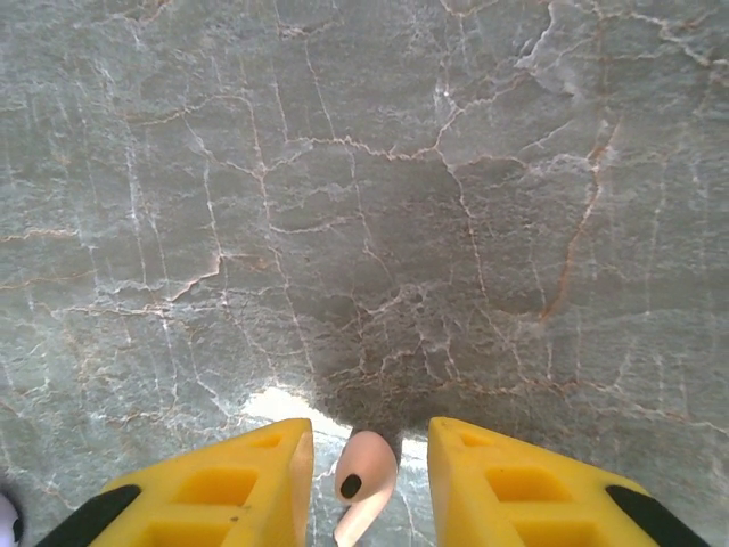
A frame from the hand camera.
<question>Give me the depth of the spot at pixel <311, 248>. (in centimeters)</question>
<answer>10.4 cm</answer>
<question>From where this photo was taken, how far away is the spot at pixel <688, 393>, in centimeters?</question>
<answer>9.2 cm</answer>
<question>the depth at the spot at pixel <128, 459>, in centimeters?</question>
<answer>12.4 cm</answer>
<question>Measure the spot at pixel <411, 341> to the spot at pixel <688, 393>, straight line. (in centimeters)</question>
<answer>5.8 cm</answer>
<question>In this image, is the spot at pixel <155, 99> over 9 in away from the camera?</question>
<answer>No</answer>
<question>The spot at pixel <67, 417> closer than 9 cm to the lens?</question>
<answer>No</answer>
